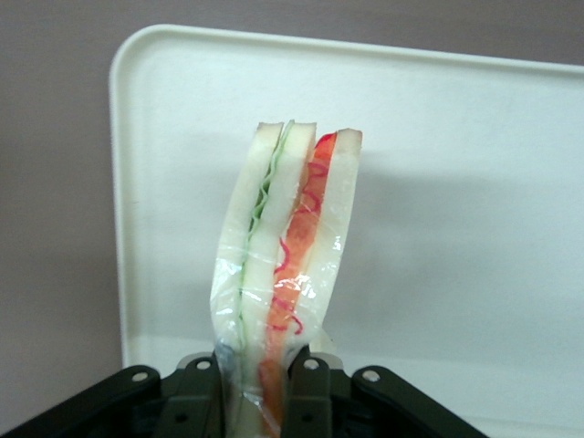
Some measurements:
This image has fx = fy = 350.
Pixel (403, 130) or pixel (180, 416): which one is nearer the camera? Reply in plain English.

Of pixel (403, 130) and pixel (180, 416), the camera is closer to pixel (180, 416).

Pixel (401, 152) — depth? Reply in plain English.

From where the picture was taken, pixel (401, 152) is about 21.0 cm away.

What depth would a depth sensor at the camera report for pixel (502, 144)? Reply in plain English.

The camera is separated from pixel (502, 144) by 20.7 cm.

